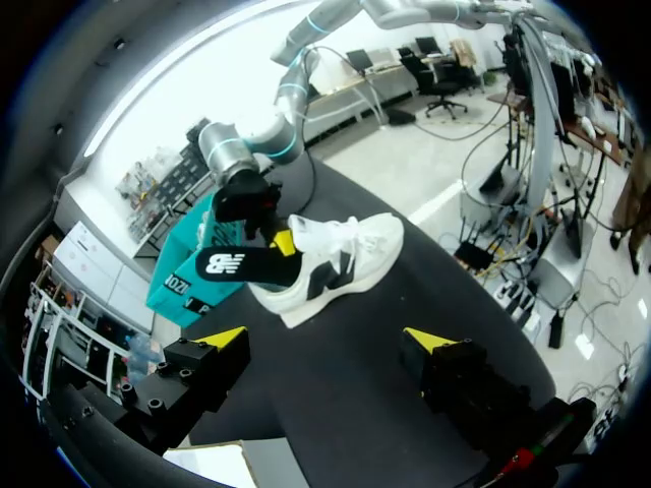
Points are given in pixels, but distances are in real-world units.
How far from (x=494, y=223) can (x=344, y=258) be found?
3.140 feet

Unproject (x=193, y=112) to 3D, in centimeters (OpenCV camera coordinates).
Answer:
(-181.7, -188.6, 208.1)

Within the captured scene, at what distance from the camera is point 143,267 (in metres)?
2.574

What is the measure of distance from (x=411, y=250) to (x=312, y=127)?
10.710 ft

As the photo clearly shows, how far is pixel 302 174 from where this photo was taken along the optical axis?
2.594 ft

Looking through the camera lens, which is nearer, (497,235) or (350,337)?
(350,337)

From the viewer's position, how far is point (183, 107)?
1966mm

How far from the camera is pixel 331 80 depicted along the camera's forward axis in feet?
8.277

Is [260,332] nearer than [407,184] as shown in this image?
Yes

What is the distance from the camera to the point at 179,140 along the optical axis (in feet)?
7.276

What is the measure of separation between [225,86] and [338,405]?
131.71 inches

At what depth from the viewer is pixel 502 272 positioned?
2.542 feet

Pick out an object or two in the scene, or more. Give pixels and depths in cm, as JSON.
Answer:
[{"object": "shoe", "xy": [346, 255], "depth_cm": 34.3}]

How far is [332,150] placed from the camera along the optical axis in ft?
9.048

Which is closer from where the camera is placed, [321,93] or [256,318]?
[256,318]

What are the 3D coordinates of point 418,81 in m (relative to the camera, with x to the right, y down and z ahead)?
(1.254, -2.278, 2.048)

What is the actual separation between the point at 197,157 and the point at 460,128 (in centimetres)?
326.9

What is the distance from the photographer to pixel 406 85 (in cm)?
293.5
